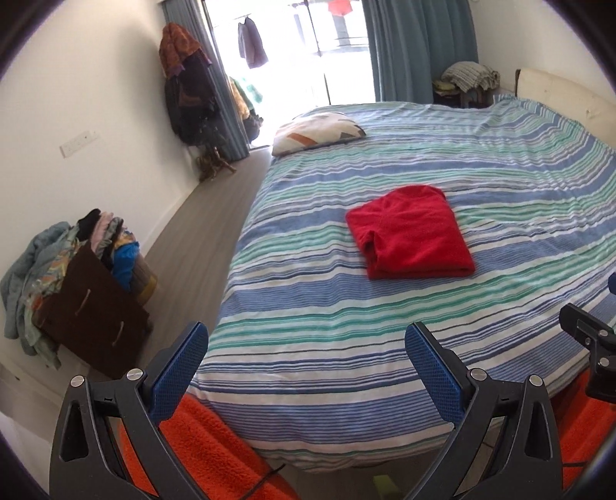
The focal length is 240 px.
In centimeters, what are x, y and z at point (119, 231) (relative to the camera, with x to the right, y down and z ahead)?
(-97.1, -12.2, 96.4)

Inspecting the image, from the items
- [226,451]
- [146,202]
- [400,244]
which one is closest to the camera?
[226,451]

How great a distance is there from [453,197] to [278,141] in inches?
28.44

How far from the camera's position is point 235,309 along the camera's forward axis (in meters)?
0.38

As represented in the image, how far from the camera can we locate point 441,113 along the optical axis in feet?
3.61

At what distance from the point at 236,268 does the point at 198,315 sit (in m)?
0.68

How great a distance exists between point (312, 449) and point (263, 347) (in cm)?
15.7

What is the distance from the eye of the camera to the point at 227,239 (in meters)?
1.38

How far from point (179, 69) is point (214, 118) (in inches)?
25.34

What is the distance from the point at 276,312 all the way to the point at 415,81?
2.45 m

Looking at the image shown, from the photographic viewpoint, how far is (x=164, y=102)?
5.172ft

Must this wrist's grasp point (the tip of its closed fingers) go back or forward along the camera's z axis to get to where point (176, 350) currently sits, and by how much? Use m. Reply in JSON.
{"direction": "back", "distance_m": 0.052}

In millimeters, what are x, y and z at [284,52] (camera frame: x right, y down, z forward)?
(-239, -2429, 2059)

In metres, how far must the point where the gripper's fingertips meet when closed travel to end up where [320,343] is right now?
0.19

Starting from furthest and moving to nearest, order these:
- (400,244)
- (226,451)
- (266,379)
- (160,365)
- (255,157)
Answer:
(255,157)
(400,244)
(266,379)
(226,451)
(160,365)

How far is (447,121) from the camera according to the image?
3.152 feet

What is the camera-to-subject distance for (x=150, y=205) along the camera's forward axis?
5.167ft

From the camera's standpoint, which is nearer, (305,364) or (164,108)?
(305,364)

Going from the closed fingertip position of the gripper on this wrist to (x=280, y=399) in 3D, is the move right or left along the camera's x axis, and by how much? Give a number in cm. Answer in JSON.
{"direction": "left", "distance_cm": 2.9}

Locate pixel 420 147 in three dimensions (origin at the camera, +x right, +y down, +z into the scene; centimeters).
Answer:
(41.7, -39.0, 71.8)

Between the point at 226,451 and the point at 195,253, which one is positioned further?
the point at 195,253

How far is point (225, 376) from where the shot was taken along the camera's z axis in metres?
0.28

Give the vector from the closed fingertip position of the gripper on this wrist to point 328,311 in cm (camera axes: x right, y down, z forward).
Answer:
(3.5, 4.7, 20.5)

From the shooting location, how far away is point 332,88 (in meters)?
2.16

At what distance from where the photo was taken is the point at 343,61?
189.0cm

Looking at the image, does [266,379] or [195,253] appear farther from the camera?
[195,253]

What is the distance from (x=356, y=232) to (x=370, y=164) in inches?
13.94
